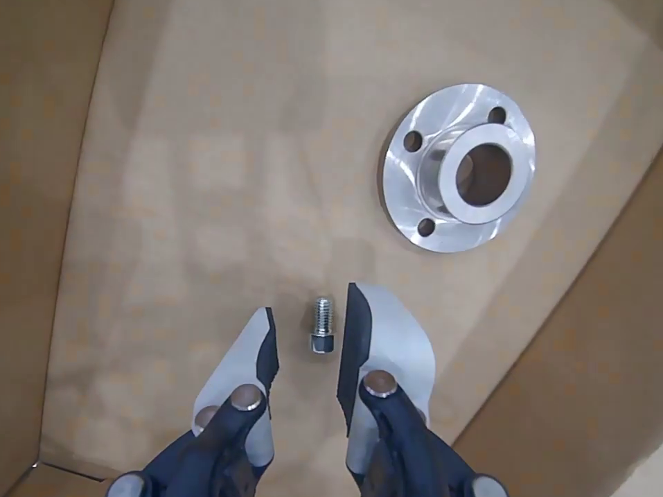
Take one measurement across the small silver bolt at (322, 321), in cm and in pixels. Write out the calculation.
Actual size: about 2.4 cm
Edges: (322, 297), (322, 353)
Apparent size = 353 - 297 = 56 px
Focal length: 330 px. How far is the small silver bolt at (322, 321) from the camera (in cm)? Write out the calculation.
Depth = focal length * actual size / apparent size = 330 * 2.4 / 56 = 14.1 cm
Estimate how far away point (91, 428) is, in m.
0.155
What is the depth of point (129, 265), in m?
0.126
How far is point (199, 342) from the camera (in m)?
0.142
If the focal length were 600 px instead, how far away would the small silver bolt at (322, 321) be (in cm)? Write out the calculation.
Depth = focal length * actual size / apparent size = 600 * 2.4 / 56 = 25.7 cm
